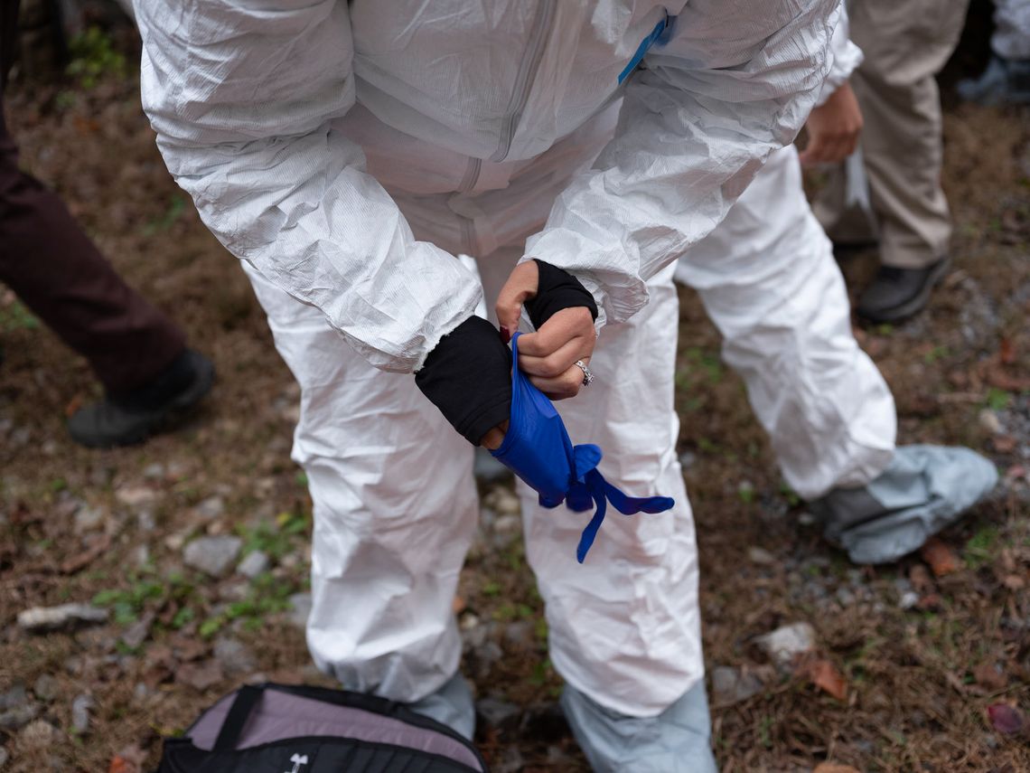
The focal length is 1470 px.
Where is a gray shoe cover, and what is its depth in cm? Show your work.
Position in the image: (904, 501)
Endpoints: (828, 538), (988, 462)
Apparent size = sqrt((988 - 828)^2 + (538 - 462)^2) = 177 px
Actual size: about 24.9 cm
Distance = focal length * actual size / apparent size = 1470 * 24.9 / 177 = 206.8 cm
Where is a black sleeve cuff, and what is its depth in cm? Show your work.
Position in the image: (470, 378)
Endpoints: (465, 319), (473, 444)
Apparent size = sqrt((473 - 465)^2 + (444 - 319)^2) = 125 px
Actual size: about 12.2 cm
Distance = focal length * actual size / apparent size = 1470 * 12.2 / 125 = 143.5 cm
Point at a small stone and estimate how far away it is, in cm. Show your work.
Position in the image: (60, 617)
Endpoints: (17, 621), (106, 613)
Apparent size = sqrt((106 - 17)^2 + (621 - 613)^2) = 89 px
Actual size: about 12.7 cm
Distance = focal length * actual size / apparent size = 1470 * 12.7 / 89 = 209.8 cm
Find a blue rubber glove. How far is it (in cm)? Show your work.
Position in the image: (560, 461)
Endpoints: (513, 337), (624, 514)
Apparent size = sqrt((624 - 513)^2 + (514 - 337)^2) = 209 px
Actual size: about 20.7 cm
Distance = focal length * actual size / apparent size = 1470 * 20.7 / 209 = 145.6 cm
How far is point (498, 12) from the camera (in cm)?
134.9
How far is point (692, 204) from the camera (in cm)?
151.1
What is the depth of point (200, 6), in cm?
131.4
